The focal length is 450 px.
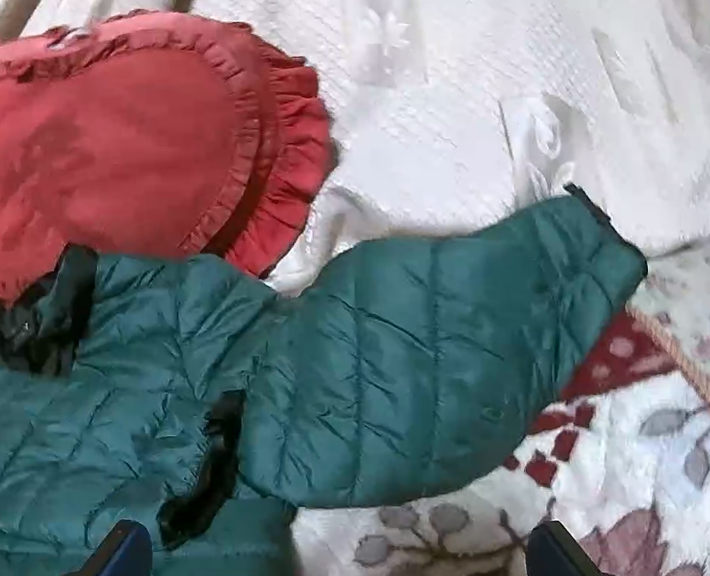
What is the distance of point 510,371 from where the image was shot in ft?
0.863

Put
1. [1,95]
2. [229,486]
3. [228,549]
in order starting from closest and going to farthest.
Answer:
[228,549] < [229,486] < [1,95]

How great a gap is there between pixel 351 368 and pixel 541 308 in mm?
170

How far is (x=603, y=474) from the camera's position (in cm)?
25.7

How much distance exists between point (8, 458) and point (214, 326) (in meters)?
0.190

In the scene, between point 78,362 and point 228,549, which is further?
point 78,362

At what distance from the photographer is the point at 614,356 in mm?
305

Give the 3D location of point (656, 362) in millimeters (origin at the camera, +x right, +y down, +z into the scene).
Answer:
(223, 41, 276)

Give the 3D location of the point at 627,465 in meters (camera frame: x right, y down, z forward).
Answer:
(0.185, 0.106, 0.243)

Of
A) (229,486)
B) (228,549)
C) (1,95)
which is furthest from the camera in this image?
(1,95)

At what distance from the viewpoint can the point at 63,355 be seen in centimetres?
33.2

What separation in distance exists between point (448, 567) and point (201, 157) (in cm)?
35.7

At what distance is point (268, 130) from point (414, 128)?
14.0 cm

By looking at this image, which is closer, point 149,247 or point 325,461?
point 325,461

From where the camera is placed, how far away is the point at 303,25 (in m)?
0.431

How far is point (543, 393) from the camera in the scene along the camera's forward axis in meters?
0.316

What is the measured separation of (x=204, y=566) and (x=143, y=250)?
277 mm

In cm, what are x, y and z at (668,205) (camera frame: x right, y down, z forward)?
(34.3, -11.3, 40.8)

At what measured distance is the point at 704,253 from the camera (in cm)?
39.8

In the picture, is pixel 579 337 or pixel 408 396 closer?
pixel 408 396

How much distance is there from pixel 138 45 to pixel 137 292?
0.218 meters

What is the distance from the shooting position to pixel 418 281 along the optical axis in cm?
26.8

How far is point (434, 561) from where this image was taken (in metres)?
0.214
